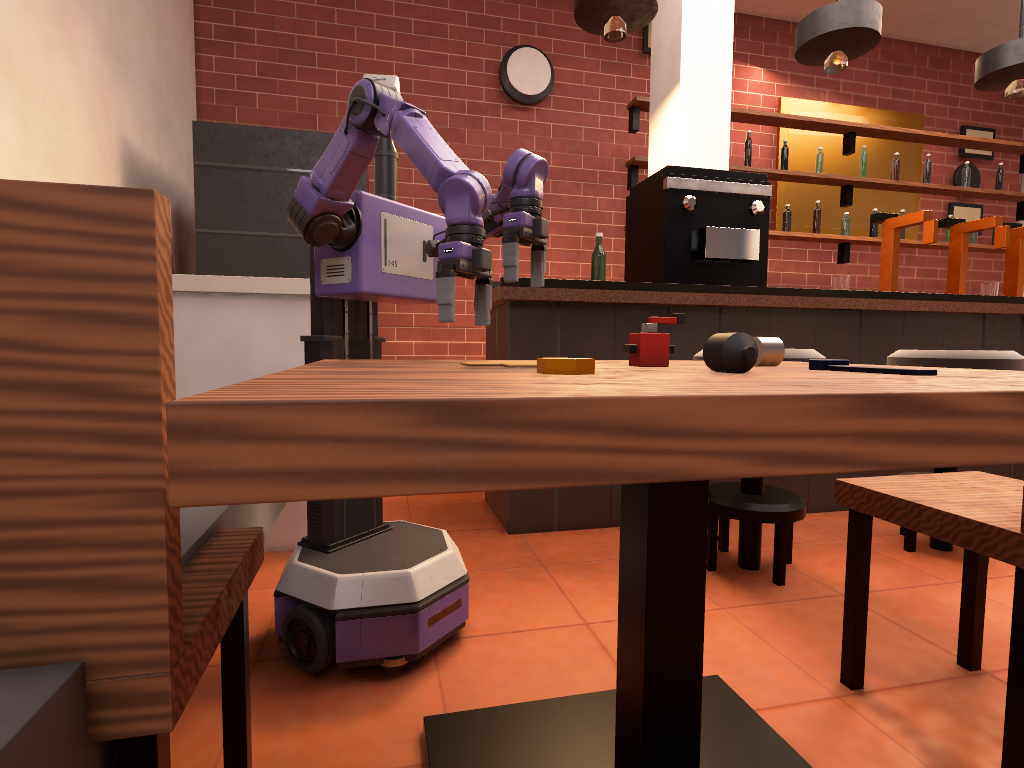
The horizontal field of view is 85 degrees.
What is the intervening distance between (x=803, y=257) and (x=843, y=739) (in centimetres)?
534.7

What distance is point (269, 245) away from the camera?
3.118 metres

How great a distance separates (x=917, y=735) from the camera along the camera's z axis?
1.178 metres

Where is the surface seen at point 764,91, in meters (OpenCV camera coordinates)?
(2.425, -2.809, 5.366)

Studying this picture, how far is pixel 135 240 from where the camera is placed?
1.638ft

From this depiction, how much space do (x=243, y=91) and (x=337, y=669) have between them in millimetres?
4495

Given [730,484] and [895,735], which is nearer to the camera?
[895,735]

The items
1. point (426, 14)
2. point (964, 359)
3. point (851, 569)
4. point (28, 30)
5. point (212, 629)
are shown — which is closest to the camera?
point (212, 629)

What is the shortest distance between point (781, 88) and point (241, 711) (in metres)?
6.403

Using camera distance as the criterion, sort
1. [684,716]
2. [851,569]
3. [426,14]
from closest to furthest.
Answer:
[684,716] → [851,569] → [426,14]

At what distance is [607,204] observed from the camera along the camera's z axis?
5079 mm

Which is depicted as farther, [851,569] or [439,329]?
[439,329]

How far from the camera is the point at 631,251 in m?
2.962

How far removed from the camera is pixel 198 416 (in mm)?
311

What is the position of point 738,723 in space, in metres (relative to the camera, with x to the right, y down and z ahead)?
(0.473, 0.709, 1.166)

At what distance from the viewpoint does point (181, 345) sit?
6.761 feet

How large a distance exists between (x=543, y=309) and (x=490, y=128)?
3.077m

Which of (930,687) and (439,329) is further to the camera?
(439,329)

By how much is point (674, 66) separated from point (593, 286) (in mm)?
1864

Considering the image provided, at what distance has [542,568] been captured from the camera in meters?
2.045

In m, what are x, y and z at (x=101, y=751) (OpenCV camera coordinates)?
(-0.398, 0.356, 0.542)

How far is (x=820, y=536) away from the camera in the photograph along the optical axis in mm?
2420

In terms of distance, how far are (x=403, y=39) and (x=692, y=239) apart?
3.369 m
